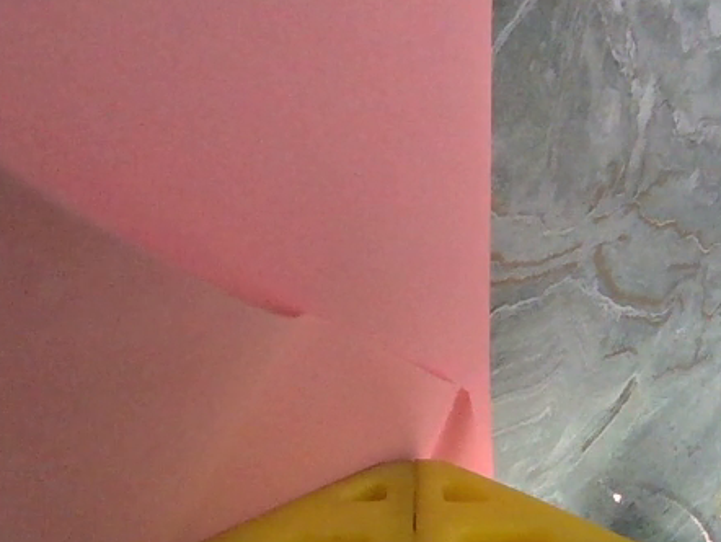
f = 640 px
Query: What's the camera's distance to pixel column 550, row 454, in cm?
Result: 12.9 cm.
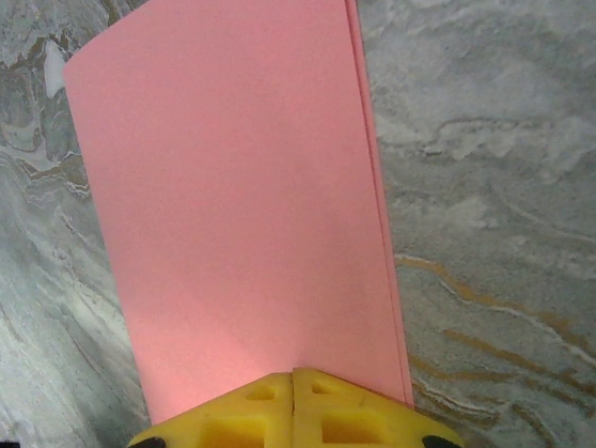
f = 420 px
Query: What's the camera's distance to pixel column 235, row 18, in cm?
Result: 8.4 cm.
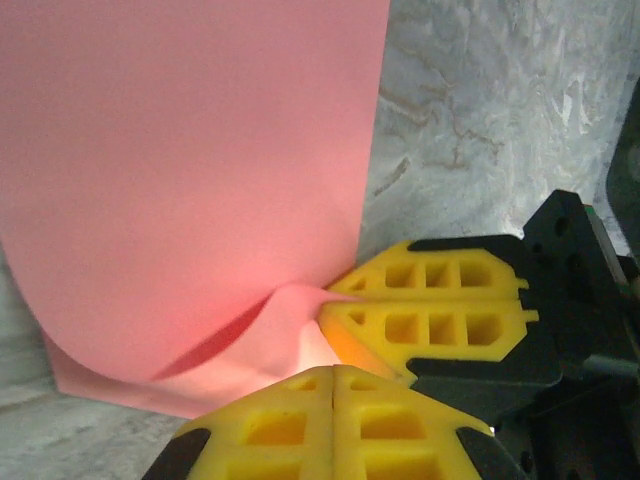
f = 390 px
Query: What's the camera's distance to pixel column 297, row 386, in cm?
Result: 8.0 cm.
